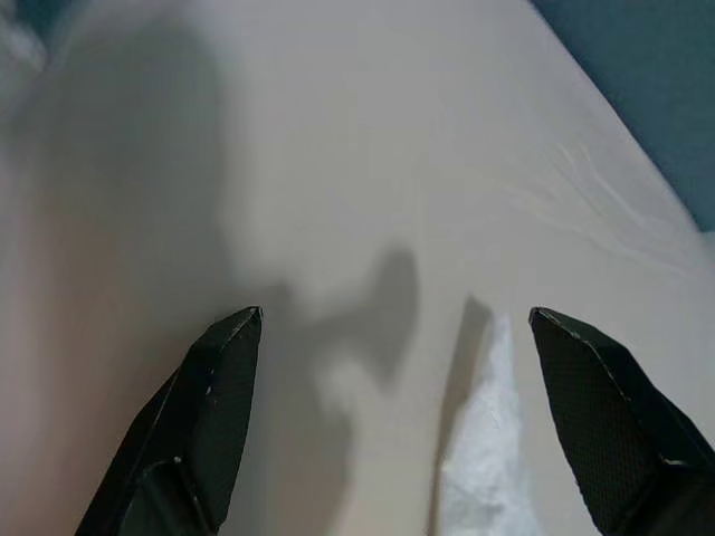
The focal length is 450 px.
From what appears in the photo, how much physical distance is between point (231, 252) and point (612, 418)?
0.087m

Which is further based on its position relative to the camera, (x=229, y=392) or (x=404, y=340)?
(x=404, y=340)

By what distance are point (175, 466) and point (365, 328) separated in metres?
0.079

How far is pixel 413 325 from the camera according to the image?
15.2 cm

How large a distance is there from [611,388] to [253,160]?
0.326ft

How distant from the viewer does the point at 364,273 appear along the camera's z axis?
0.466 feet

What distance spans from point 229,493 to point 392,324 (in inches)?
2.99

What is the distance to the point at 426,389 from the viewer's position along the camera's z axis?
14.6 centimetres

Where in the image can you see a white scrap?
[486,458]

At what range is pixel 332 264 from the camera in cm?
13.4

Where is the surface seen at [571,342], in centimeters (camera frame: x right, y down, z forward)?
(4.3, 1.6, 9.0)

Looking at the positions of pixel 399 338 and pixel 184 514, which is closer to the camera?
pixel 184 514

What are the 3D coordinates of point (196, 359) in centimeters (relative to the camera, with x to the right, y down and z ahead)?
(-2.8, 1.6, 7.7)

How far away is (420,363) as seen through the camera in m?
0.148

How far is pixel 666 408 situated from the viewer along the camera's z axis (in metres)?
0.072

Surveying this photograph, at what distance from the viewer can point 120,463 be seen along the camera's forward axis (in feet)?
0.206

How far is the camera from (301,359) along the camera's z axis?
0.383 feet
